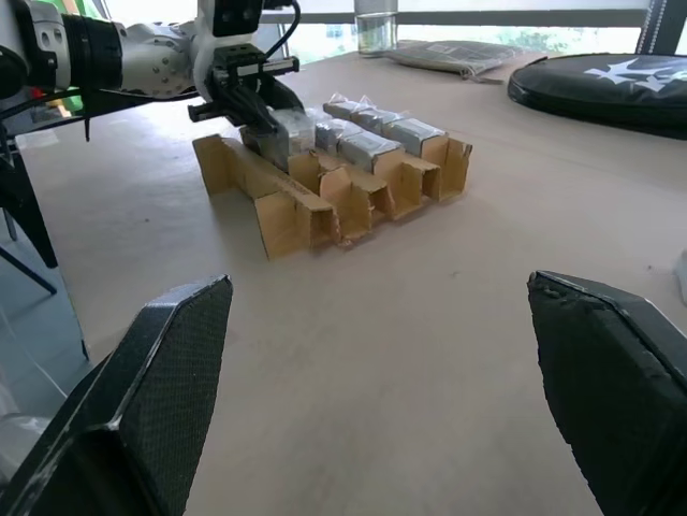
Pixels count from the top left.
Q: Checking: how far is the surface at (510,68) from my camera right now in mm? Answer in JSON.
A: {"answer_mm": 615}
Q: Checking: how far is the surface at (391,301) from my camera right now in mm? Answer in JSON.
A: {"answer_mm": 244}
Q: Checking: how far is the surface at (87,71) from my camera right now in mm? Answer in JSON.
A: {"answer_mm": 373}
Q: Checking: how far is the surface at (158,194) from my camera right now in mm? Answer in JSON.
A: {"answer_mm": 413}
